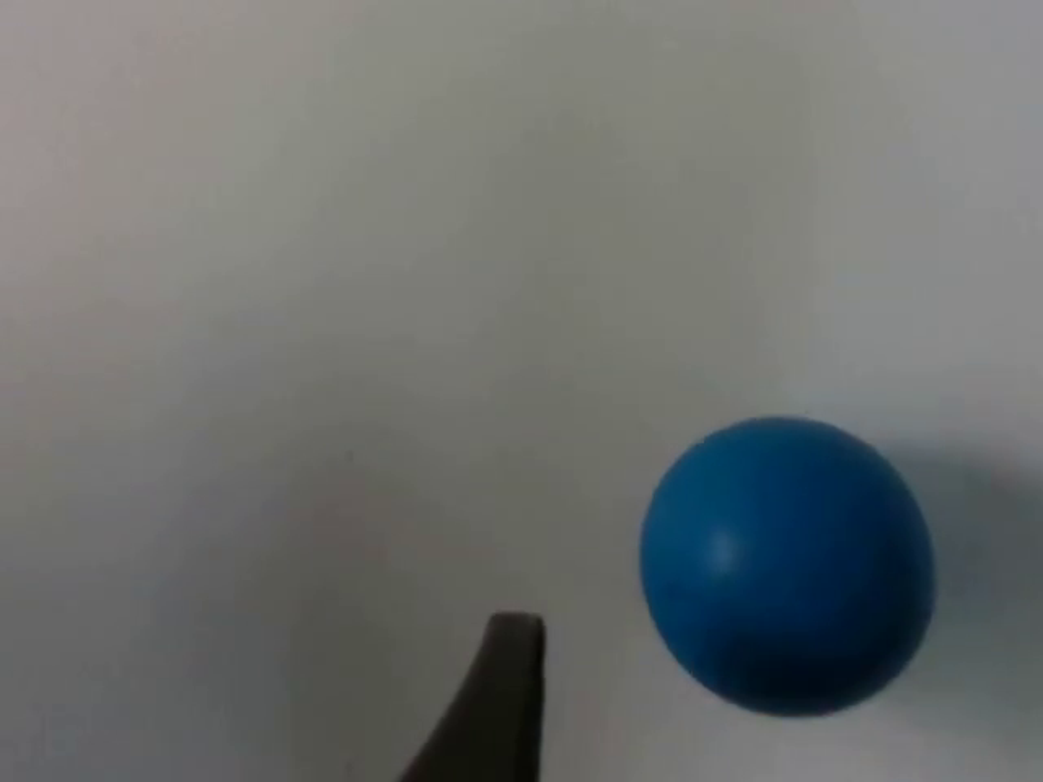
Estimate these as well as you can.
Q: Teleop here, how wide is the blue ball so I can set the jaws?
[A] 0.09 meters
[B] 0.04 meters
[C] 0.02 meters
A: B
